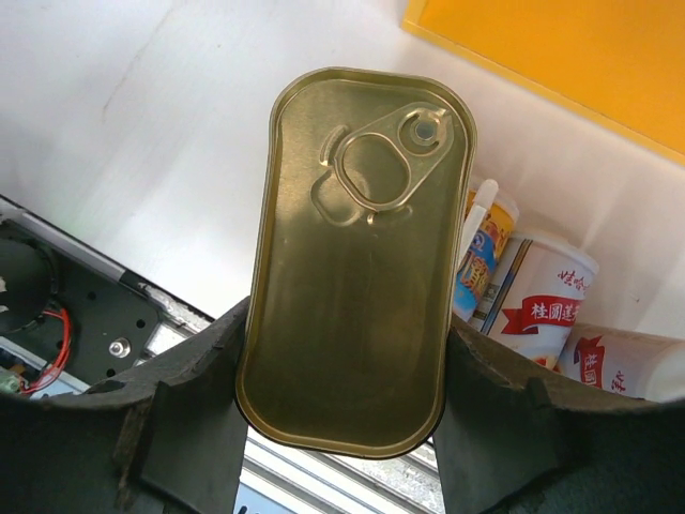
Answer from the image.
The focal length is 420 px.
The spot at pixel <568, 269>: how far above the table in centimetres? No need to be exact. 7 centimetres
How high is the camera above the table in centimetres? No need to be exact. 32 centimetres
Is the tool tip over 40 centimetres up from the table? No
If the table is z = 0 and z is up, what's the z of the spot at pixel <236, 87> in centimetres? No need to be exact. 0 centimetres
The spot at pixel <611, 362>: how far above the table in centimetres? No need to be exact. 9 centimetres
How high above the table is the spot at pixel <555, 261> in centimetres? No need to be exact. 6 centimetres
